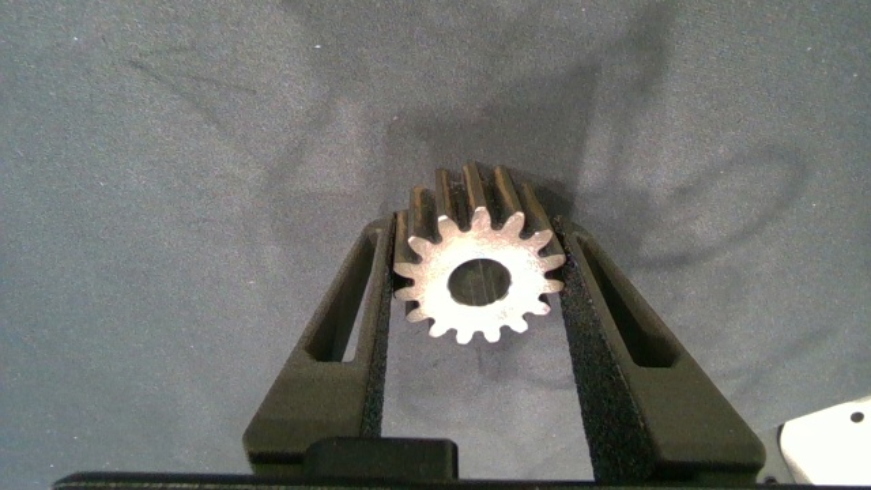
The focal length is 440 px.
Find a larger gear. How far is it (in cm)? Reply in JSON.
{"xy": [479, 251], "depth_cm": 10.8}
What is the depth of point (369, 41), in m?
0.10
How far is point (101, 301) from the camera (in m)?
0.14
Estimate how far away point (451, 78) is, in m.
0.10
